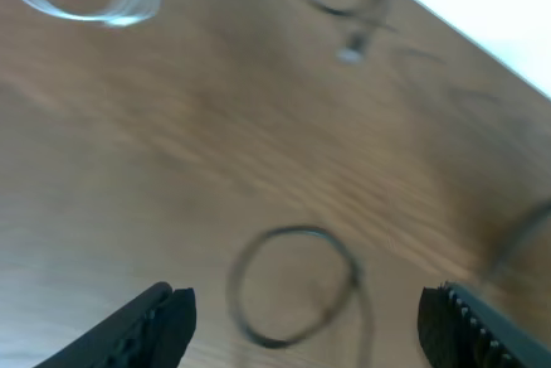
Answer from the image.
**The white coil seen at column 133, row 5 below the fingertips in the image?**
no

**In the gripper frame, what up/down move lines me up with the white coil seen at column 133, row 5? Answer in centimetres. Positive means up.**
3.5

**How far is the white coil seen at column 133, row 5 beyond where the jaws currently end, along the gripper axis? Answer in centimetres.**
35.2

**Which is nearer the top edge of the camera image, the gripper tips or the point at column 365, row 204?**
the point at column 365, row 204

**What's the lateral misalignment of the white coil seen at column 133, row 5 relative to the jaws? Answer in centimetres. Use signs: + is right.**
-17.1

